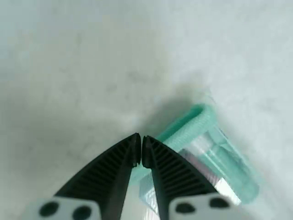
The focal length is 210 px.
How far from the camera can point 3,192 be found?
0.16m

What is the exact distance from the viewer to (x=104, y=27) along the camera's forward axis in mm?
139

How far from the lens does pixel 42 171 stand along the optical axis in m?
0.16

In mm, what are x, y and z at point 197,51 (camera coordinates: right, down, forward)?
(32, -41, 143)

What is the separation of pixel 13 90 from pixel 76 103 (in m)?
0.04

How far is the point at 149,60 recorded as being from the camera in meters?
0.14

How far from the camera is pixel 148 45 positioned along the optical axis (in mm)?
142

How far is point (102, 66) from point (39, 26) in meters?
0.05

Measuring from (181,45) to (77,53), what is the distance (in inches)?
2.85

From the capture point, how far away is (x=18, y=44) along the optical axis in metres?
0.14

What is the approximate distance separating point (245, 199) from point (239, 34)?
0.419 feet

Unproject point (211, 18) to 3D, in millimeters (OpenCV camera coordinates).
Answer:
(41, -62, 140)

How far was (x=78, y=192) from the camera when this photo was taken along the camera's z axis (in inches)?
3.35

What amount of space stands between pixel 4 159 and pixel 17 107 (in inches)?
1.70

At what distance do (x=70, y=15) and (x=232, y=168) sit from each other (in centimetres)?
16.3

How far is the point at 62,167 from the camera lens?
159 millimetres

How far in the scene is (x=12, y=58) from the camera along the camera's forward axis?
0.464 feet

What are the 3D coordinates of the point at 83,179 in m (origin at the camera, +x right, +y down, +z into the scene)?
(-0.030, 0.031, 0.092)
